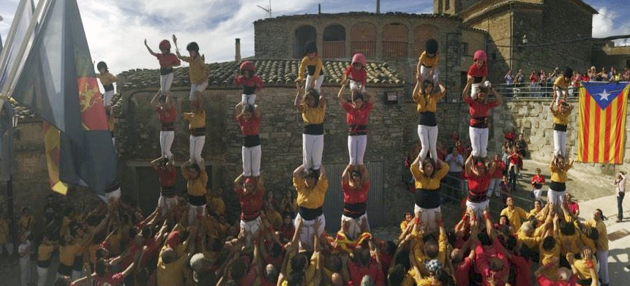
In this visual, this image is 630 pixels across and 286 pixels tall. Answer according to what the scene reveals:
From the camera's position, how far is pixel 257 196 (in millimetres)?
7666

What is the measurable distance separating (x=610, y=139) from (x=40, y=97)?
42.5ft

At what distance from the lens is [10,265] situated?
973 centimetres

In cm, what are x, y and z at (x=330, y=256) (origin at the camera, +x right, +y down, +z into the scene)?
(26, 190, 650)

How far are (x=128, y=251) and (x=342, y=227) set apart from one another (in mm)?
4001

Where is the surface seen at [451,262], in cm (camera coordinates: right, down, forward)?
(230, 202, 656)

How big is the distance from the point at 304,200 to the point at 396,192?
569 cm

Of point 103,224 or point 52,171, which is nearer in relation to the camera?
point 52,171

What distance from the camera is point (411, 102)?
19.0 m

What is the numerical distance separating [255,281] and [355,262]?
1.67 meters

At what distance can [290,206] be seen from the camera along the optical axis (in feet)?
33.2

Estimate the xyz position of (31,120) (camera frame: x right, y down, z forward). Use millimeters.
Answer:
(-7718, -618, 10647)

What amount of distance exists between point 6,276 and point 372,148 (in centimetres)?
987

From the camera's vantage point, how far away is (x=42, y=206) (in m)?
10.9

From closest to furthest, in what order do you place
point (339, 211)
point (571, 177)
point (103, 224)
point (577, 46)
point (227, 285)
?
point (227, 285), point (103, 224), point (339, 211), point (571, 177), point (577, 46)

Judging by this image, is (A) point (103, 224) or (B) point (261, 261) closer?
(B) point (261, 261)

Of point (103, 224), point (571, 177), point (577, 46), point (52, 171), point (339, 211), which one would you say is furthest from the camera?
point (577, 46)

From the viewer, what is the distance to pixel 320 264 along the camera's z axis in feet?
20.7

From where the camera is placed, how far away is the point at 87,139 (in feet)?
22.9

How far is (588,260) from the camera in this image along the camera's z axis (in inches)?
243

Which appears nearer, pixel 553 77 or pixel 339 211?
pixel 339 211

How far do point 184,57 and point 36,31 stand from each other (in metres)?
2.49

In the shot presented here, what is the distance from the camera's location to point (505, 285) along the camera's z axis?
6.02 meters
